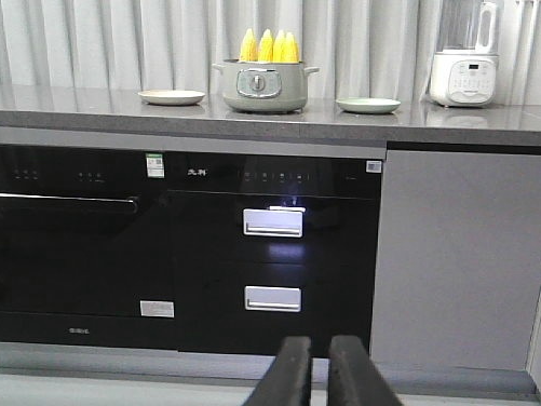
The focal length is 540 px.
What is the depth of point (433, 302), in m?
1.554
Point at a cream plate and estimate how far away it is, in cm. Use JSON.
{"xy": [167, 97], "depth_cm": 156.5}
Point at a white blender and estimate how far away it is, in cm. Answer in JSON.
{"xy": [465, 58], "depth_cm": 169.3}
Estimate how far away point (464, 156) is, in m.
1.387
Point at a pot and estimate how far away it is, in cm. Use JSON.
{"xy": [254, 85], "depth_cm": 143.3}
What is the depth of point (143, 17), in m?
1.902
